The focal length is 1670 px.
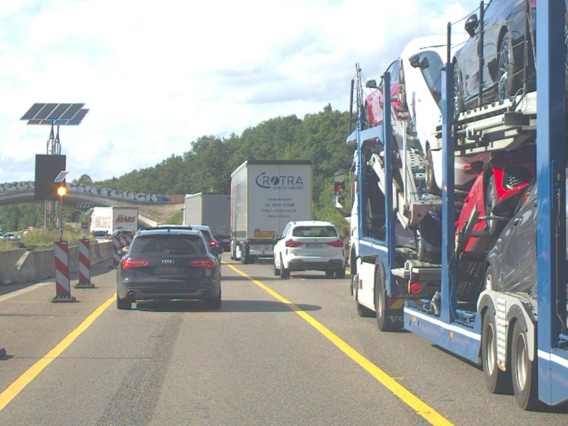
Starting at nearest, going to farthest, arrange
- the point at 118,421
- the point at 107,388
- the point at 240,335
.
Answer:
the point at 118,421
the point at 107,388
the point at 240,335

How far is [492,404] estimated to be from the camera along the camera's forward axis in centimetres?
1413

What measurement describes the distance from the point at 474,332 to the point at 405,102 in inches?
239

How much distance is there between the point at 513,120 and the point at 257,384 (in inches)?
136

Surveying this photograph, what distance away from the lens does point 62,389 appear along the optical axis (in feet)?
50.4

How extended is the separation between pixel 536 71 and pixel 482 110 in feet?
10.7

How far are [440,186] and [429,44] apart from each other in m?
2.05

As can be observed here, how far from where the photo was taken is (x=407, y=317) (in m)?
22.6

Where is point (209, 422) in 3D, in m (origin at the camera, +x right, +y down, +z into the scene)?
(-0.56, 1.59, 12.74)

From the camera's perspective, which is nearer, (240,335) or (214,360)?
(214,360)

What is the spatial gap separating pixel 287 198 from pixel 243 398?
166 ft

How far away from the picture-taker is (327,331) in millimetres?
23486

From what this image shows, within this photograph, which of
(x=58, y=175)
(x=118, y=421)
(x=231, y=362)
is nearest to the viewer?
(x=118, y=421)

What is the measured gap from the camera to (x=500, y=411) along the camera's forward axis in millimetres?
13532

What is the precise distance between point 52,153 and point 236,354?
5748 cm

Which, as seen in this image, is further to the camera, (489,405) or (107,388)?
(107,388)

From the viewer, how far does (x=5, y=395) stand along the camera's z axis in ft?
48.6

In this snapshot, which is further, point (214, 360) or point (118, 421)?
point (214, 360)

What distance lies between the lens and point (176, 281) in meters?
28.5

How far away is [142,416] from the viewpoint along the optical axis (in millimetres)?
13035

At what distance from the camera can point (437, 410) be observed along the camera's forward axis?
1366 cm

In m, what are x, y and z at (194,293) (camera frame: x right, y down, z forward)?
(-1.53, 1.37, 28.56)

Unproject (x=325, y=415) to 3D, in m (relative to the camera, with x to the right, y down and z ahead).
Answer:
(0.33, 1.59, 13.23)
